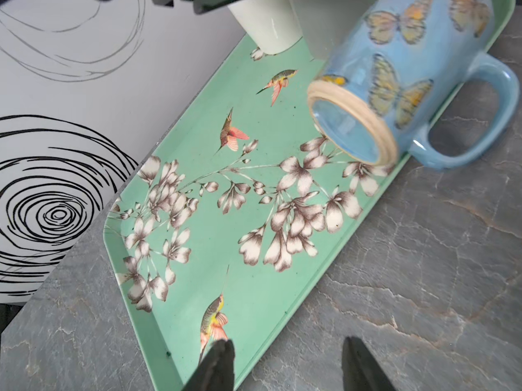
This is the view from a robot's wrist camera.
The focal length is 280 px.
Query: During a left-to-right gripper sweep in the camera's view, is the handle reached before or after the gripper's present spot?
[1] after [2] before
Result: 1
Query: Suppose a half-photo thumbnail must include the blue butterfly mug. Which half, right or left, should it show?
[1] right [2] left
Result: 1
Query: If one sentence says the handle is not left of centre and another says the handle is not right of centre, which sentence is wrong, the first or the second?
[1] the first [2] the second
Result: 2
